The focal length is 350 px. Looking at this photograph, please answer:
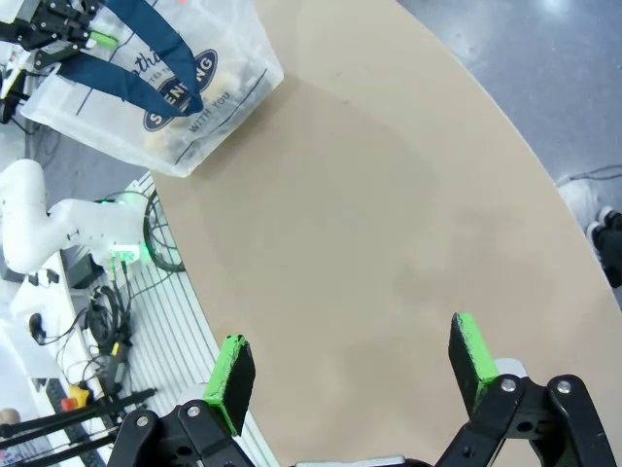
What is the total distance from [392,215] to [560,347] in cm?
32.1

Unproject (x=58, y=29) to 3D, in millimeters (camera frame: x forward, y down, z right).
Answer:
(259, -225, -270)

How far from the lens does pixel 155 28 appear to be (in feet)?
1.100

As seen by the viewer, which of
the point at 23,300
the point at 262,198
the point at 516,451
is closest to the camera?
the point at 516,451

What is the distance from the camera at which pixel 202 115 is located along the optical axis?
484mm

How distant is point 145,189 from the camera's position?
0.894 m

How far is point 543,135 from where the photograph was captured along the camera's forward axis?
1201 millimetres

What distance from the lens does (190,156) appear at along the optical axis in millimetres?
535

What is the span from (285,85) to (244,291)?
370 millimetres

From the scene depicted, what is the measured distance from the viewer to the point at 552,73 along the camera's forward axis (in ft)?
3.909

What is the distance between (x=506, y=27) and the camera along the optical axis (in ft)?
4.181

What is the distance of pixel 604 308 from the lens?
38.0 cm

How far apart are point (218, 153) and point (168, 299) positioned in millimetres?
402

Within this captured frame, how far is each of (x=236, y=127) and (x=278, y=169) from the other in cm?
10.1

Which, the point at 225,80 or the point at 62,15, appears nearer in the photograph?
the point at 62,15

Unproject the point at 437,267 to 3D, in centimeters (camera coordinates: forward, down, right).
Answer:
(48.0, 3.7, 17.7)

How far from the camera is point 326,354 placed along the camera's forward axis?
0.526 meters

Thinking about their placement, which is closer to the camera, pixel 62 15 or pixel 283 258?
pixel 62 15

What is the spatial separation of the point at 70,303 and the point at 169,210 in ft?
1.937

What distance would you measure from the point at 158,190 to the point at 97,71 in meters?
0.370

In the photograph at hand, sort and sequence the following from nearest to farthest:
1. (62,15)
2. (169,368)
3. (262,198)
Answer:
(62,15) < (262,198) < (169,368)

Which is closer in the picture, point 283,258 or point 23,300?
point 283,258

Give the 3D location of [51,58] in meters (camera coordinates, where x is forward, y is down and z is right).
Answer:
(0.269, -0.195, -0.280)
